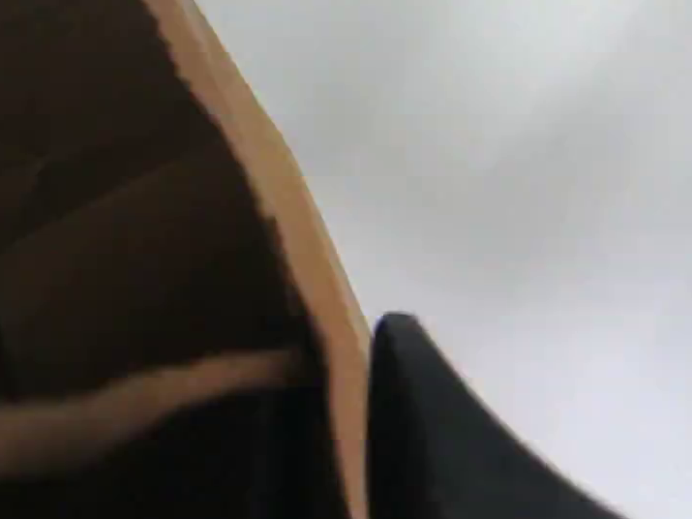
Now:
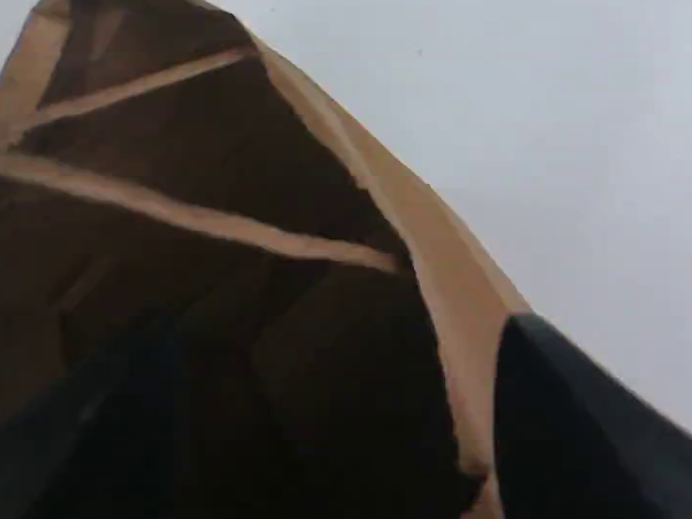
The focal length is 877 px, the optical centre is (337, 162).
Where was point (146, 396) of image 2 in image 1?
on the gripper
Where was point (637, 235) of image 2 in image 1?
[436, 213]
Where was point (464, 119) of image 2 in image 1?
[276, 39]
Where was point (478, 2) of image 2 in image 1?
out of view
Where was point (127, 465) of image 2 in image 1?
on the gripper
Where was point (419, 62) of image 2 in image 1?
out of view
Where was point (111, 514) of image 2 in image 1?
on the gripper
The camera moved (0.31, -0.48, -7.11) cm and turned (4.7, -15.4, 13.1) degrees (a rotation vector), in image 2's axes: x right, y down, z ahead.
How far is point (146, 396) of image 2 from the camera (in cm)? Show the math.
In image 1: it moves with the camera, so can't triangulate
Depth by eye ≈ 10.0 cm
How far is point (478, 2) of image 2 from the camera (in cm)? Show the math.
In image 1: out of view, so can't triangulate
Depth by eye ≈ 47.7 cm
